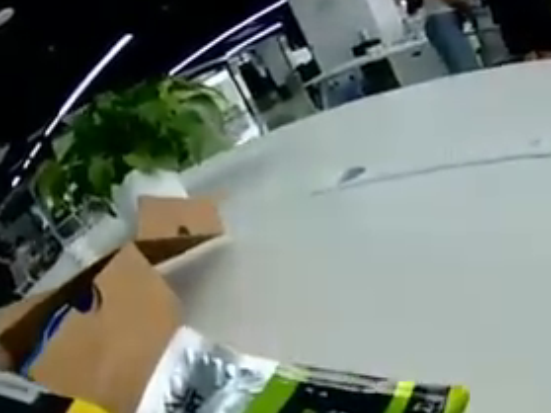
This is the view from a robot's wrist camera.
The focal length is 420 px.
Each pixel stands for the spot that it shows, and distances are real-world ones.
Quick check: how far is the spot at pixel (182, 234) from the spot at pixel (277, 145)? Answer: ~606 millimeters
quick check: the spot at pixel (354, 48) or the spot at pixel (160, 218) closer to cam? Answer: The spot at pixel (160, 218)
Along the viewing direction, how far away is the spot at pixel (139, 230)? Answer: ~341 millimeters
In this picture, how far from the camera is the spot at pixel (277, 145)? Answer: ~981 millimeters
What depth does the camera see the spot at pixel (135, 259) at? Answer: ~328 millimeters
